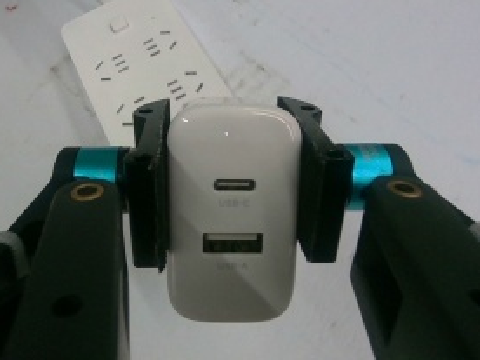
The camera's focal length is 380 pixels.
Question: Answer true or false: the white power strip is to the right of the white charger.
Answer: False.

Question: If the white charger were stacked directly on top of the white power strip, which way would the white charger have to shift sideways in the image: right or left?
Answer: Left.

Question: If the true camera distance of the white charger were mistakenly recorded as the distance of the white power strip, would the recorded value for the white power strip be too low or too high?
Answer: Too low.

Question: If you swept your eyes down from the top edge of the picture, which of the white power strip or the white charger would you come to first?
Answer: The white power strip.

